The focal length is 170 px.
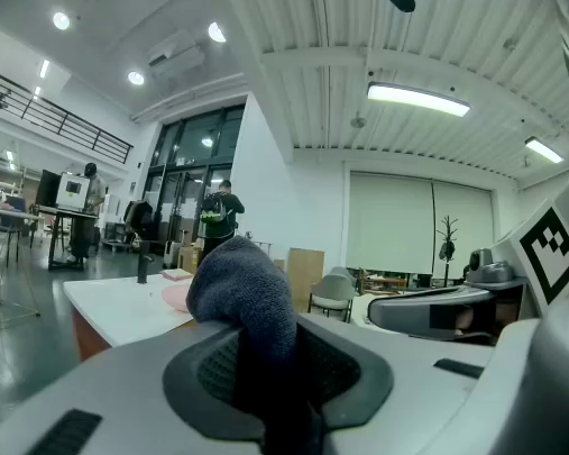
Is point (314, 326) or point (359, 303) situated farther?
point (359, 303)

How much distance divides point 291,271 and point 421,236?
8.624 feet

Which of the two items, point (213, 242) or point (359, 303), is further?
point (213, 242)

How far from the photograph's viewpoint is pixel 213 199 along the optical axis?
2.216 m

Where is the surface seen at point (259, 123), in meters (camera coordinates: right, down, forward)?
(-0.533, -2.394, 3.536)

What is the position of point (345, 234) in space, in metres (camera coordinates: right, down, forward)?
(1.094, 0.118, 3.012)

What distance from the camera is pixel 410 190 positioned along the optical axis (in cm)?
303.9

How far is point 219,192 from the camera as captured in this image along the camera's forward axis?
2.355m

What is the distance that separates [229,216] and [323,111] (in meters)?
2.094

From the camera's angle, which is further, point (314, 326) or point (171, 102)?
point (171, 102)

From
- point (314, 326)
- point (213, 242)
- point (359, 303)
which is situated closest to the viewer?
point (314, 326)

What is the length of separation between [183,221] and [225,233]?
7.372 feet

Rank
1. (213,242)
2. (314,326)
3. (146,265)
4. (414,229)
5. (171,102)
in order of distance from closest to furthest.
1. (314,326)
2. (146,265)
3. (213,242)
4. (414,229)
5. (171,102)

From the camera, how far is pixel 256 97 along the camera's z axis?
5.718 ft

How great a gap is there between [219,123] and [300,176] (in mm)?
2809

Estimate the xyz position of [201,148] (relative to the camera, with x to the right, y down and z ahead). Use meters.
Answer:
(-2.196, -2.134, 4.049)

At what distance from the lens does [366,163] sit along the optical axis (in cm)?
311.8

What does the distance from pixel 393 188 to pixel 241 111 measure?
4116 millimetres

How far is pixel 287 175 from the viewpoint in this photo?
10.833 ft

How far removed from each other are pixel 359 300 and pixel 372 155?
2.690 metres

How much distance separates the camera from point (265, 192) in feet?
10.844

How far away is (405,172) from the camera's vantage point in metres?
2.971

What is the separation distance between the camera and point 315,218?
3129mm
